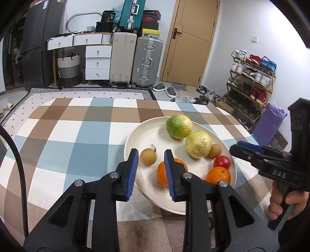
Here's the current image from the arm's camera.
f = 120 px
Looking at the surface at (x=230, y=117) and the surface at (x=119, y=172), the camera sits closer to the surface at (x=119, y=172).
As for the surface at (x=107, y=77) and the white plate located at (x=147, y=136), the farther away is the surface at (x=107, y=77).
Measured from the camera, the surface at (x=108, y=58) is 147.9 cm away.
As the crow flies, the white plate located at (x=147, y=136) to the surface at (x=162, y=76) is 227.9 cm.
The surface at (x=111, y=202) sits 5.1 cm from the camera.
The actual distance between the surface at (x=108, y=58) and the surface at (x=177, y=86) is close to 141.3 cm.
